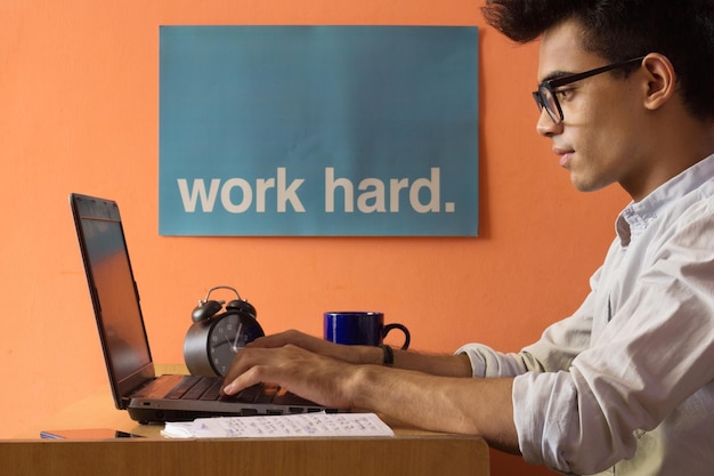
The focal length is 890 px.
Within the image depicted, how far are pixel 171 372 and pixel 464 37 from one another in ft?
3.34

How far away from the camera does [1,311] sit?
6.97 feet

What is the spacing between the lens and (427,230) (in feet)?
6.83

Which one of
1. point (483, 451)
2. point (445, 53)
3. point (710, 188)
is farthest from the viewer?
point (445, 53)

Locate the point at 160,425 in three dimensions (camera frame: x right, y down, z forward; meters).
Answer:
(-0.27, 0.25, 1.21)

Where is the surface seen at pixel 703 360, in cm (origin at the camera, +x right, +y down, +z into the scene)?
(38, 13, 98)

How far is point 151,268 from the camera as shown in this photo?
212 centimetres

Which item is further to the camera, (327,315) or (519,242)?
(519,242)

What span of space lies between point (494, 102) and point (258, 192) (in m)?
0.59

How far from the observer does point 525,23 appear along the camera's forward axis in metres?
1.38

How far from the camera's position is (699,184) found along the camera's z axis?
3.92 ft

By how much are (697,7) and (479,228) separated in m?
0.92

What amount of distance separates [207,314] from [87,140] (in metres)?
0.80

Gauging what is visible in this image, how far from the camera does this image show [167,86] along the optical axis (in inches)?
83.4

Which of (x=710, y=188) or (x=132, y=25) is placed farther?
(x=132, y=25)

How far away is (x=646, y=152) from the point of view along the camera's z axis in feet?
4.01

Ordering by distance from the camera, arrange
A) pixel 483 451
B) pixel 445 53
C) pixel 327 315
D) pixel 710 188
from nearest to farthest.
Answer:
1. pixel 483 451
2. pixel 710 188
3. pixel 327 315
4. pixel 445 53

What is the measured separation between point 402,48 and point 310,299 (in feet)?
2.06

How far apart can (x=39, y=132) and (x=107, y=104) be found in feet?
0.58

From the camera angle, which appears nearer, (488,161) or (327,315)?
(327,315)

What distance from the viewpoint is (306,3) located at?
212 centimetres

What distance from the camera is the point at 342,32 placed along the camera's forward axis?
210 centimetres

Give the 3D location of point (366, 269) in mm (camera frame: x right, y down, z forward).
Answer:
(23, 75, 2102)
